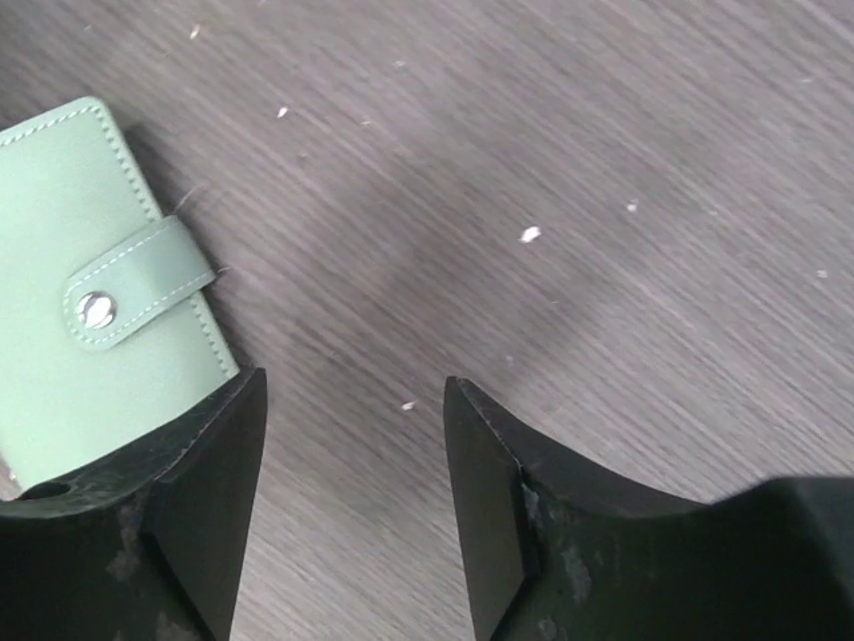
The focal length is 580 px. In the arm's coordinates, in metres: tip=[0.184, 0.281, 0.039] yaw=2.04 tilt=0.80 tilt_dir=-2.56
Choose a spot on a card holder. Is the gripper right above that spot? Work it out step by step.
Card holder: at (48, 277)
Going straight down, the gripper lands at: (360, 370)
Gap right in the image ≈ -0.083 m
Gap up in the image ≈ 0.029 m
Image right, in the arm's axes = (cos(yaw), sin(yaw)) = (cos(2.04), sin(2.04)) = (-0.452, 0.892)
Image up, in the arm's axes = (-sin(yaw), cos(yaw)) = (-0.892, -0.452)
Move = gap right × image right + gap up × image up = -0.083 × (-0.452, 0.892) + 0.029 × (-0.892, -0.452) = (0.012, -0.087) m
Target = tip + move = (0.184, 0.281) + (0.012, -0.087) = (0.196, 0.194) m
Length of the move = √(0.012² + (-0.087)²) = 0.088 m
Lined up (within 0.02 m)? 0.088 ≥ 0.02, so no
